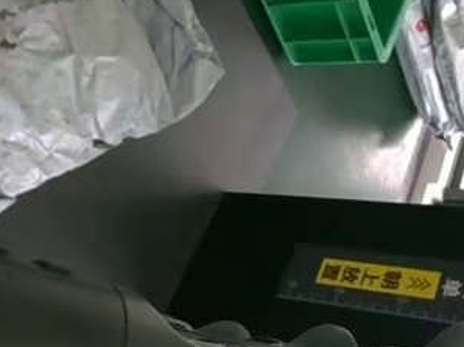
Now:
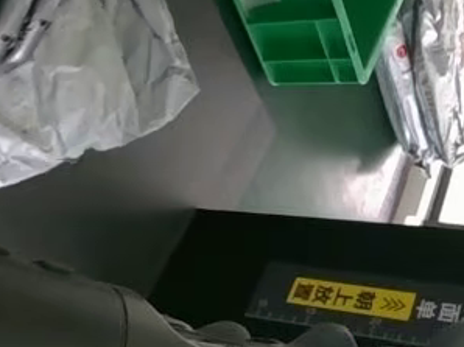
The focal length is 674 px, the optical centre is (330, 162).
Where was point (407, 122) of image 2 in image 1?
[427, 95]
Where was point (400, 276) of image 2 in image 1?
[425, 255]
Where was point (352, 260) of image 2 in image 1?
[376, 240]
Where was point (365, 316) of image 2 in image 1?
[392, 295]
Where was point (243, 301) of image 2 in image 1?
[273, 283]
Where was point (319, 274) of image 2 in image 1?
[346, 255]
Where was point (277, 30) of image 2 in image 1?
[297, 11]
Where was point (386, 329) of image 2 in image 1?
[413, 307]
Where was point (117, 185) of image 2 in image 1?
[148, 173]
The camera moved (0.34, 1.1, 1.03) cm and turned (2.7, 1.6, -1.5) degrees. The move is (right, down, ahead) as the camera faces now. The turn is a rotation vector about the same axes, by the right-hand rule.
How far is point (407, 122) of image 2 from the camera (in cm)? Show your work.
Match in image 1: (427, 95)
Lens distortion: small
Corrected for the turn = (427, 95) rotated by (-2.7, -1.6, 1.5) degrees = (409, 129)
Disparity in y = 129 - 122 = 7 px, too small to triangulate
Depth ~ 104.9 cm
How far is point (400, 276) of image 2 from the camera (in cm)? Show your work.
Match in image 1: (425, 255)
Lens distortion: small
Corrected for the turn = (425, 255) rotated by (-2.7, -1.6, 1.5) degrees = (404, 289)
Disparity in y = 289 - 276 = 13 px
Pixels from centre = 289 - 162 = 127 px
Depth = (focal length * move down - pixels from centre * move ahead) / disparity = (674 * 1.1 - 127 * 1.03) / 13 = (741.4 - 130.81) / 13 = 610.59 / 13 = 47.0 cm
